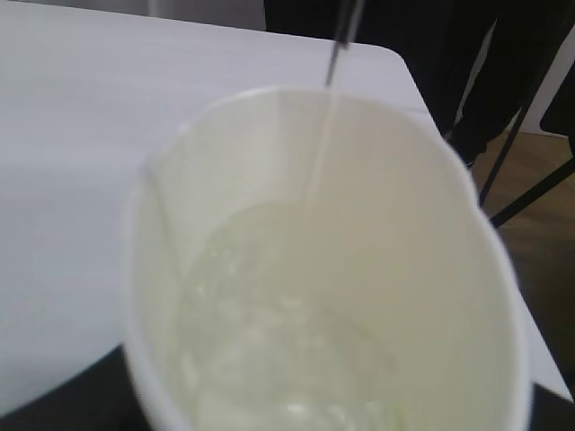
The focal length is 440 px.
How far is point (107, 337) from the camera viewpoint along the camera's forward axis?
0.174 metres

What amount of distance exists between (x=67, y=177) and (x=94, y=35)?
0.650 feet

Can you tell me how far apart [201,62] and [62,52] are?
0.352 ft

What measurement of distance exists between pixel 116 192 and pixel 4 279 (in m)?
0.068

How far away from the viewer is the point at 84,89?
1.027 ft

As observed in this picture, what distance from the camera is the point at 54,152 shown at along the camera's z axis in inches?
10.08

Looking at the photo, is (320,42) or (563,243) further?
(563,243)

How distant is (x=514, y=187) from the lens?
143.1 cm

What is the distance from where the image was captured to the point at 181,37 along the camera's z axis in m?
0.405

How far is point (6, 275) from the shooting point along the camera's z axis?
7.46 inches

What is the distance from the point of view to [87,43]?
0.369 m

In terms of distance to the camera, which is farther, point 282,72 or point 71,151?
point 282,72

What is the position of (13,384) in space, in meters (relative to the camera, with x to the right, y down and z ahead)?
(-0.096, 0.064, 0.156)

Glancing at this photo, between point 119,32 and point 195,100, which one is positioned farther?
point 119,32

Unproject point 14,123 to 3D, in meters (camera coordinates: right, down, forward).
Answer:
(-0.166, -0.047, 0.272)

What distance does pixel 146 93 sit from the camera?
0.319 metres

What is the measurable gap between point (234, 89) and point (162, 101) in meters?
0.057
